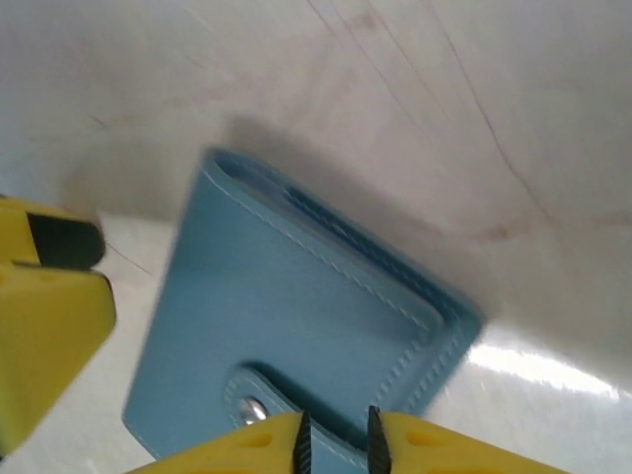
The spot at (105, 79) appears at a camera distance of 15.8 cm.
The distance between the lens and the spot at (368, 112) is 11.6 cm.
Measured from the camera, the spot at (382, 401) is 11.6 cm away.
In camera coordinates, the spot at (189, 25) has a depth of 13.6 cm.
